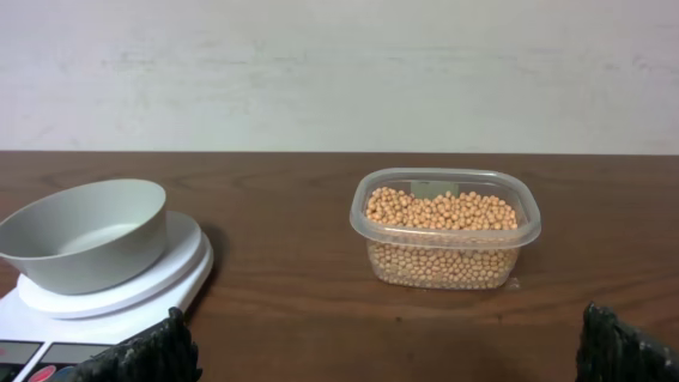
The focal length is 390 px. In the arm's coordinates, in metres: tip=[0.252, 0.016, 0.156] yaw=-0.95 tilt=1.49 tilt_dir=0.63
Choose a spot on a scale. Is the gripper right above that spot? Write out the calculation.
Scale: at (60, 328)
Where the gripper would land: below the picture
Offset right in the picture ≈ -0.248 m
Offset up in the picture ≈ 0.144 m
Picture right, in the arm's axes = (cos(yaw), sin(yaw)) = (cos(-0.95), sin(-0.95)) = (0.582, -0.813)
Picture up, in the arm's axes = (-sin(yaw), cos(yaw)) = (0.813, 0.582)
Move = offset right × picture right + offset up × picture up = -0.248 × (0.582, -0.813) + 0.144 × (0.813, 0.582) = (-0.027, 0.285) m
Goal = tip + move = (0.252, 0.016) + (-0.027, 0.285) = (0.225, 0.301) m
Length of the move = √((-0.027)² + 0.285²) = 0.286 m
Lined up (within 0.02 m)? 0.286 ≥ 0.02, so no
